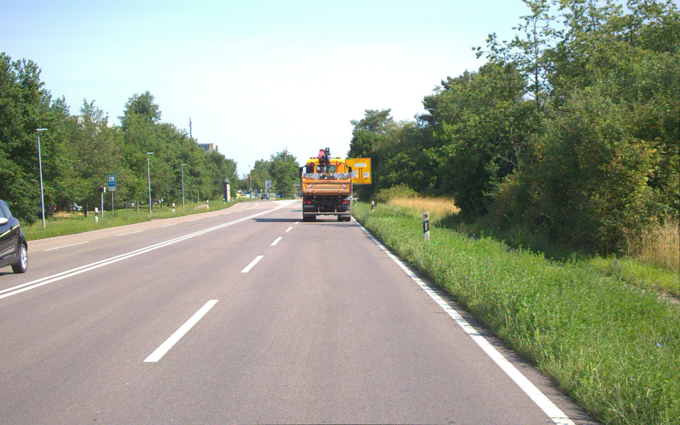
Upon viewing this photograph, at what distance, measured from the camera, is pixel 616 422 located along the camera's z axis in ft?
25.4

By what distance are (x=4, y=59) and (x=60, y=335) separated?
62.3 meters

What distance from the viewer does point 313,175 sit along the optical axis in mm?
60612

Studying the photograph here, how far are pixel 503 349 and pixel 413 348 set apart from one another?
871 millimetres

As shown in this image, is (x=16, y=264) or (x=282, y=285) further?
(x=16, y=264)

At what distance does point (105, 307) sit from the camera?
15.8 meters

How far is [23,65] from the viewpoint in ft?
238

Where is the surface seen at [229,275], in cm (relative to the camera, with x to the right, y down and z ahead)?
(-196, 120, 2192)

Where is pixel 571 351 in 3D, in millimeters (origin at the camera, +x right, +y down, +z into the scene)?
(1977, 1203, 10256)

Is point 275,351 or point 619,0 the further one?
point 619,0

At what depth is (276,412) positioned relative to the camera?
27.3 ft

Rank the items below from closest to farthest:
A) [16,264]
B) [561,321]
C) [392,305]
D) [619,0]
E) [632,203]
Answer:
1. [561,321]
2. [392,305]
3. [16,264]
4. [632,203]
5. [619,0]

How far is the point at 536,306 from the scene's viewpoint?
40.4ft

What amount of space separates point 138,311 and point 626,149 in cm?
1457

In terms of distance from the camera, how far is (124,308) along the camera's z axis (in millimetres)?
15620

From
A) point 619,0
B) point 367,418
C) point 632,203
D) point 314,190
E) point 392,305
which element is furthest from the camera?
point 314,190

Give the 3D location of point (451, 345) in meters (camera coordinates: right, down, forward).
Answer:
(1.13, 1.35, 12.08)

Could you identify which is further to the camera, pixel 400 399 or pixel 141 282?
pixel 141 282

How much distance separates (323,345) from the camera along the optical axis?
12.0 m

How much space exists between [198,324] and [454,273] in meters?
6.14

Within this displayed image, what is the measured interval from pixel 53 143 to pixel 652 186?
52.2m

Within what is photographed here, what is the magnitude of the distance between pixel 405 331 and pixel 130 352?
320 centimetres

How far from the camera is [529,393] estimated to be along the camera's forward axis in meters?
9.21
